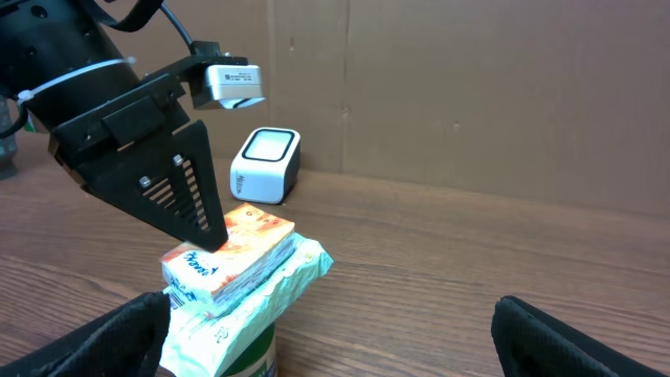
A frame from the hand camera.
- Estimate depth: the spot at pixel [322, 106]. Report lengths in inches. Reply in plain English.
- The spot at pixel [322, 106] is at a depth of 24.1 in.
- Is the spot at pixel [41, 246] more distant from the camera than 8.9 in?
- Yes.
- How far does the camera sit from the spot at pixel [526, 250] in inches? Reply in plain English.
- The distance between the lens and the spot at pixel [526, 250] is 17.3 in.
